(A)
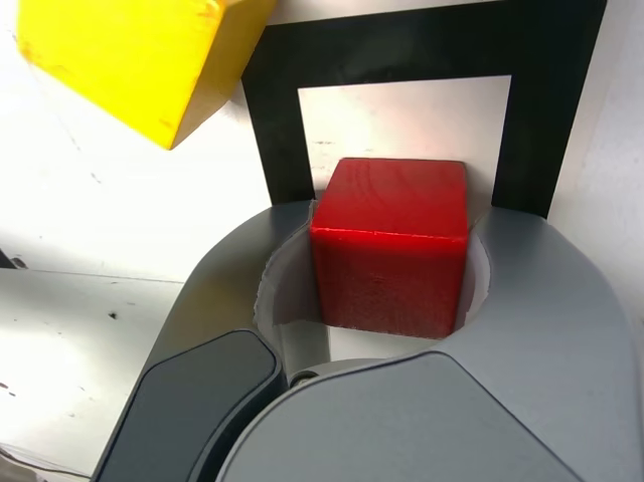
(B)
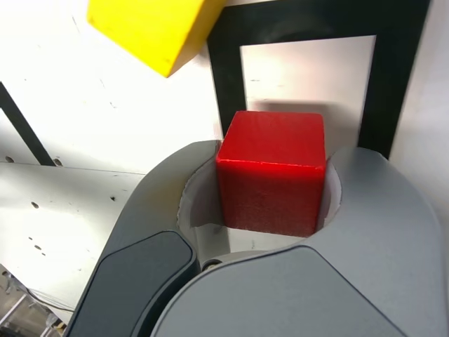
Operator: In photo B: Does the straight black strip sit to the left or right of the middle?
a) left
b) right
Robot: a
